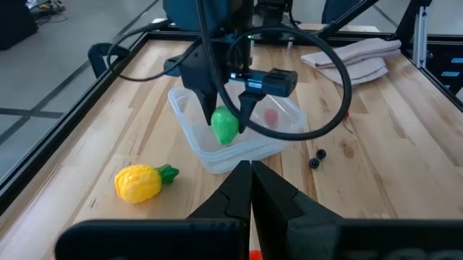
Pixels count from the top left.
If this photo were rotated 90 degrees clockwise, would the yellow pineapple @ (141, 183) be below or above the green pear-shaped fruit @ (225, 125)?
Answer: Above
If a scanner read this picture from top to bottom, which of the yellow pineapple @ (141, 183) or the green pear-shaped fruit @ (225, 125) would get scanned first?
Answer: The green pear-shaped fruit
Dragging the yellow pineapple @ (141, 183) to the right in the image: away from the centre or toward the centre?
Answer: Toward the centre
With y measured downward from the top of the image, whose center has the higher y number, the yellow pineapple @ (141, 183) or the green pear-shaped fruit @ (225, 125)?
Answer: The yellow pineapple
